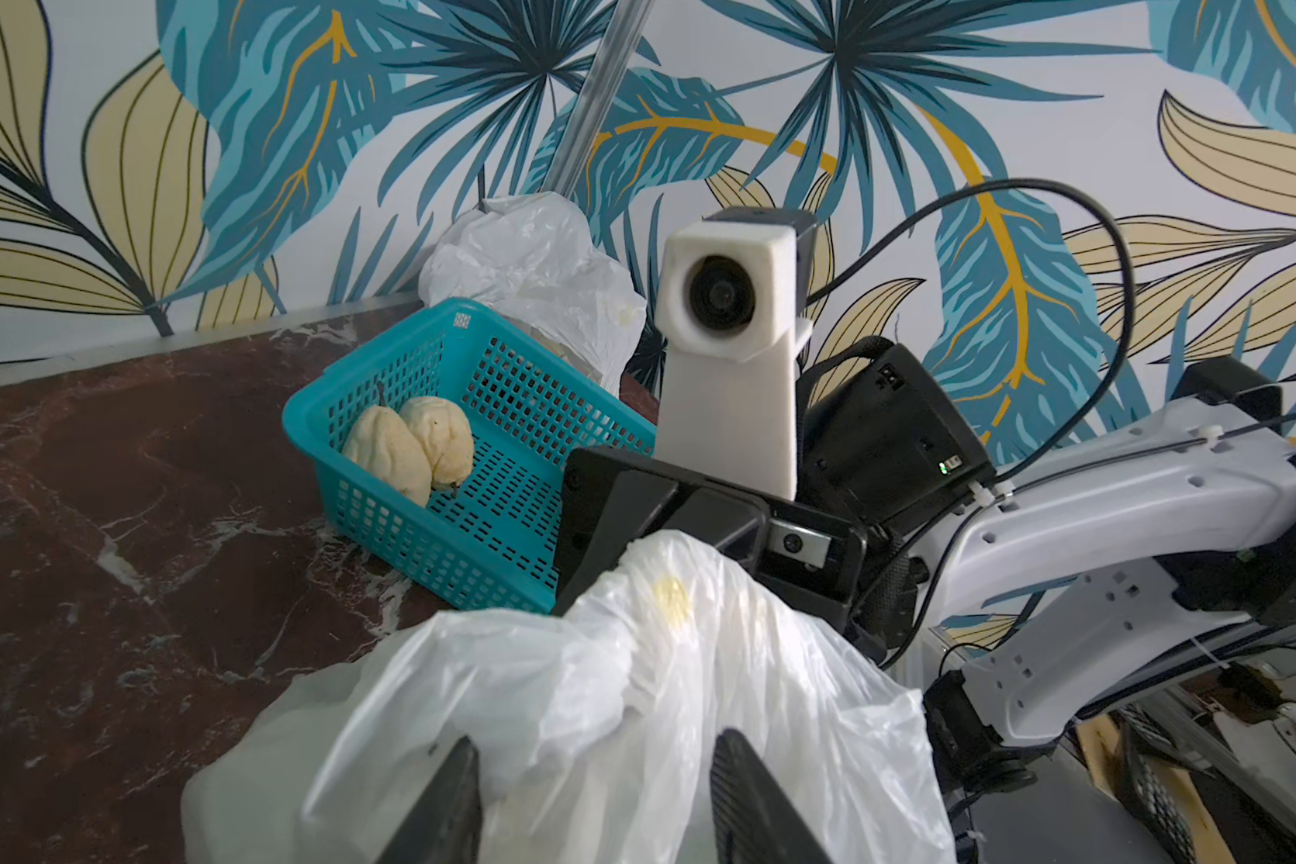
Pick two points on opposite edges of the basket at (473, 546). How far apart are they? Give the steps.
Actual size ≈ 24.6 cm
Edge pixels: (383, 558), (531, 338)
Size in pixels = √((531 - 383)² + (558 - 338)²) = 265 px
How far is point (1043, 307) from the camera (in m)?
0.604
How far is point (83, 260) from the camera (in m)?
0.387
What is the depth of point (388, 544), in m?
0.390
